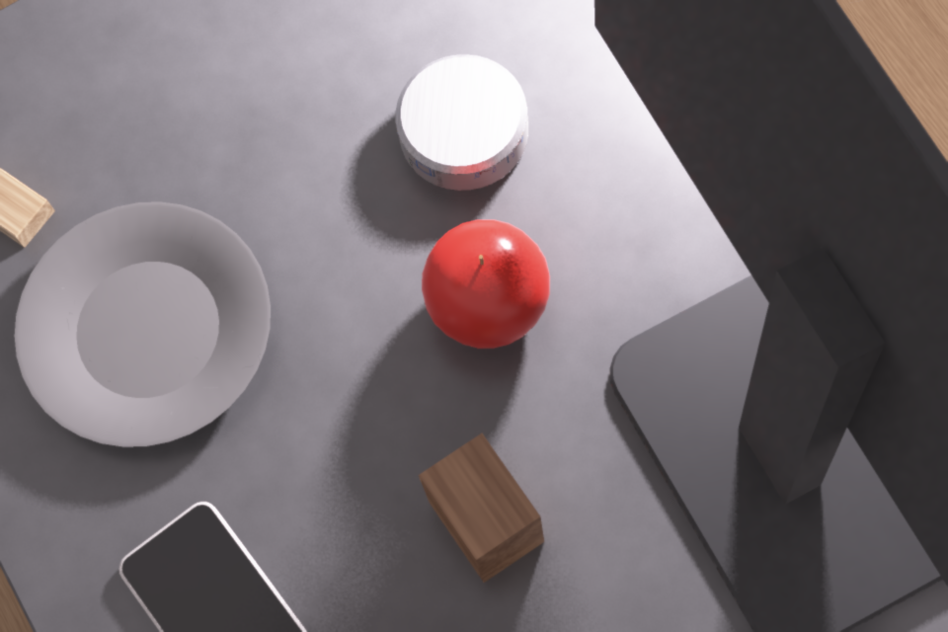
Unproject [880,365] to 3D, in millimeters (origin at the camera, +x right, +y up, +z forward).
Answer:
(195, -24, 874)

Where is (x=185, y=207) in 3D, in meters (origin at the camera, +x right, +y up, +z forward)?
(-0.187, 0.070, 1.179)

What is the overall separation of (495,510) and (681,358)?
16.6cm

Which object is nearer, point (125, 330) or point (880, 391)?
point (880, 391)

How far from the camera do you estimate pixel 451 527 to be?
106.6cm

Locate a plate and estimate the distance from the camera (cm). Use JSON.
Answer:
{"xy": [142, 324], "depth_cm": 116.9}

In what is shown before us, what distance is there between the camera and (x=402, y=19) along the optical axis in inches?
48.59

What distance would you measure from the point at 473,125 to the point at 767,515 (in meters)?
0.308

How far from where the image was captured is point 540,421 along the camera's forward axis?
1134 millimetres

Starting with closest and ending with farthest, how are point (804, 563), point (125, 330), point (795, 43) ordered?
point (795, 43) < point (804, 563) < point (125, 330)

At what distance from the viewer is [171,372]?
115.7 cm

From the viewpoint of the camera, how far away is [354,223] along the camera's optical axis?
118.7cm

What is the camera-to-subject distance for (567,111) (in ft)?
3.947

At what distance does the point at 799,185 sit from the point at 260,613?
443 millimetres

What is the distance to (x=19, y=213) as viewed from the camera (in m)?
1.184

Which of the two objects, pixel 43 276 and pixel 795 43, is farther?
pixel 43 276

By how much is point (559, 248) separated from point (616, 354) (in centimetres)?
8.3

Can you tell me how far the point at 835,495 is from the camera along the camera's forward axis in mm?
1095
